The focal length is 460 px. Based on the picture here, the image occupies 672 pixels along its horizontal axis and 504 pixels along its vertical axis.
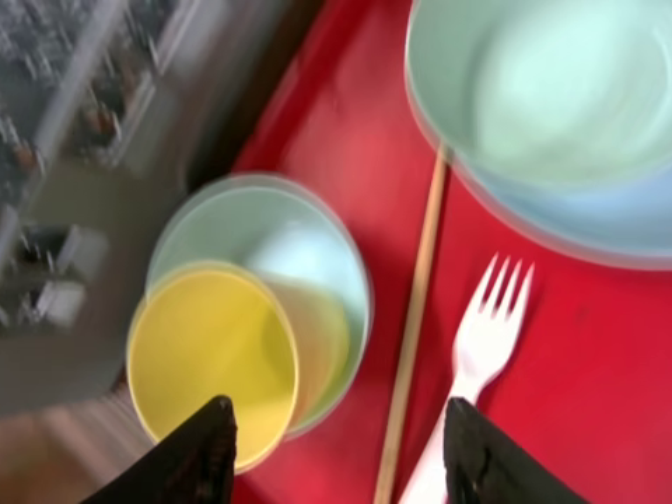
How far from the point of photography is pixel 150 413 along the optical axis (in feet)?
0.59

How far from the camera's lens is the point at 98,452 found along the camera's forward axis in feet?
0.99

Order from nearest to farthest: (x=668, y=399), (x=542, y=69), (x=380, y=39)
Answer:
(x=668, y=399) < (x=542, y=69) < (x=380, y=39)

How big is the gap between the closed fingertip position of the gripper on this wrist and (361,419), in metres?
0.15

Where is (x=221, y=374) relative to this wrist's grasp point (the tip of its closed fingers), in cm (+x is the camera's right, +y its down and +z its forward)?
(-5.3, 2.2, 11.4)

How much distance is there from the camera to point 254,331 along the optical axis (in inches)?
8.75

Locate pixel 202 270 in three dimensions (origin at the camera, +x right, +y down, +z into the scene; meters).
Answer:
(-0.049, 0.007, 0.168)

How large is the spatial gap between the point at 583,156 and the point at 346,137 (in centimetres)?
11.4

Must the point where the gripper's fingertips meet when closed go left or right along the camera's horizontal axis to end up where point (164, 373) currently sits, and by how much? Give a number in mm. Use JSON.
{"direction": "left", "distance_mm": 72}

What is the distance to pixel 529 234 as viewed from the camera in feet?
0.68

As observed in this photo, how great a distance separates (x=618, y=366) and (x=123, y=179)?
0.24m

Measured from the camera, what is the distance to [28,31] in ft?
1.05

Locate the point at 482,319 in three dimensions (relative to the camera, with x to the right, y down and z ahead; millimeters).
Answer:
(67, 31, 207)

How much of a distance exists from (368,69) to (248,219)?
102 mm

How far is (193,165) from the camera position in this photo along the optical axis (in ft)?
0.83

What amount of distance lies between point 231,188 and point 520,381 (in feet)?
0.52

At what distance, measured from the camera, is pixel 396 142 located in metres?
0.23

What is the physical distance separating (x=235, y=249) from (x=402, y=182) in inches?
3.77

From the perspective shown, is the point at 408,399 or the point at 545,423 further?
the point at 408,399

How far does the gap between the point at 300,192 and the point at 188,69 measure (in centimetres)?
8.3

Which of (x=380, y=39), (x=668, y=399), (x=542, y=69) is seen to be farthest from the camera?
(x=380, y=39)

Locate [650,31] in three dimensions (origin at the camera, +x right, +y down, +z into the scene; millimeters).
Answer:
(134, -94, 190)

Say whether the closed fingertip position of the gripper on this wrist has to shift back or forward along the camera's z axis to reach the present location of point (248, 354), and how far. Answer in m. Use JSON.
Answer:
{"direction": "forward", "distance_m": 0.126}

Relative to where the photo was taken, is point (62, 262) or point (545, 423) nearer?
point (545, 423)

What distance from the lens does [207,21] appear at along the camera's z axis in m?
0.21

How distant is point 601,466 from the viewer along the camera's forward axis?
191 millimetres

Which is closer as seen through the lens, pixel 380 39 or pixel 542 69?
pixel 542 69
